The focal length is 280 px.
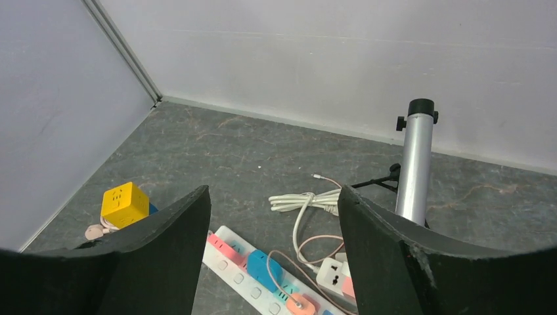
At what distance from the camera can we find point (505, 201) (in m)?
0.52

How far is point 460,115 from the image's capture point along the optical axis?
54.3 cm

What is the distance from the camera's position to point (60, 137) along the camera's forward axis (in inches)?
30.77

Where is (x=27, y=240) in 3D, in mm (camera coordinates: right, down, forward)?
(-627, 206, 707)

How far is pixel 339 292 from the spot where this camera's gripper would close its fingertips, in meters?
0.38

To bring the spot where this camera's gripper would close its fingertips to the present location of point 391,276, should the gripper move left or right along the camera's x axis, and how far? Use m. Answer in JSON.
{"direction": "right", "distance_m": 0.034}

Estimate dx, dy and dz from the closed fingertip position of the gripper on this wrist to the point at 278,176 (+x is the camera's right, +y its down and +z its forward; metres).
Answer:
(0.006, 0.024, 0.511)

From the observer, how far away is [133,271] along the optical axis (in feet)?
0.23

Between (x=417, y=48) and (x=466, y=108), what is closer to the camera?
(x=417, y=48)

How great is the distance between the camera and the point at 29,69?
689 millimetres

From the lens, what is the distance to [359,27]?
1.659 ft

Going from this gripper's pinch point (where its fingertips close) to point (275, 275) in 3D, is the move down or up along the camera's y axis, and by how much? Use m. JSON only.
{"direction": "down", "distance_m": 0.169}

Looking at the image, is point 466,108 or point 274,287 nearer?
point 274,287

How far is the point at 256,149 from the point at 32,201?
62.6cm

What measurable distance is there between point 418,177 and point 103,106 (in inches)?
35.30

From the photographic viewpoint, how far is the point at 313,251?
53.5cm

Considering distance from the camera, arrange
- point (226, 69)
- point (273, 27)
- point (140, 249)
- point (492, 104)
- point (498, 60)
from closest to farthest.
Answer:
point (140, 249), point (498, 60), point (492, 104), point (273, 27), point (226, 69)

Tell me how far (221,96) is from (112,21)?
0.37 m

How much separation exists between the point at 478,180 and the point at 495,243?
12.8cm

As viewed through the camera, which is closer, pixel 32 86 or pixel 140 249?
pixel 140 249

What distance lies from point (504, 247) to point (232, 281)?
46.6cm

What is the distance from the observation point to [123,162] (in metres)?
0.81

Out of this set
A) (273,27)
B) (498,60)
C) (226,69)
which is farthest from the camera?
(226,69)

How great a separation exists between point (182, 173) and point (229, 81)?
0.918 ft

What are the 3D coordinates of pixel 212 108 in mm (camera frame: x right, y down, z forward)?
(-198, -153, 871)

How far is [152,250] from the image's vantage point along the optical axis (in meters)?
0.08

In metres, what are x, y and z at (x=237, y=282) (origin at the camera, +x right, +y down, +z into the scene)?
(-0.070, 0.219, 0.498)
